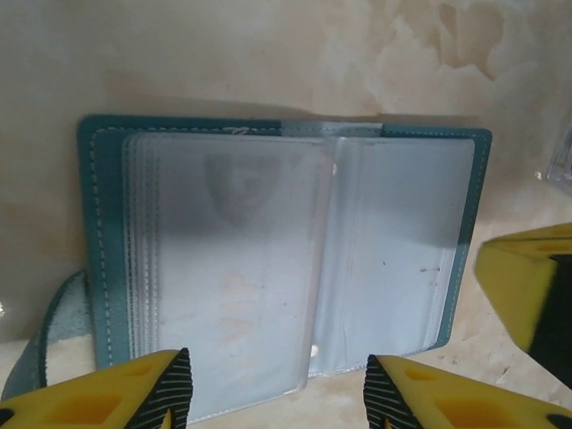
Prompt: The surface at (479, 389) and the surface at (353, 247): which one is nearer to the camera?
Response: the surface at (479, 389)

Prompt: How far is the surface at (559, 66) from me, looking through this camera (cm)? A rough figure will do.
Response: 20 centimeters

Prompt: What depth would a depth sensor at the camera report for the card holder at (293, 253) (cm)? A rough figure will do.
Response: 13 centimeters

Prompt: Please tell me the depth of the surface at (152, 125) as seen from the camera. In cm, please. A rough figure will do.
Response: 11 centimeters

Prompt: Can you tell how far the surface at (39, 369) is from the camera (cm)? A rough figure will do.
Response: 11 centimeters

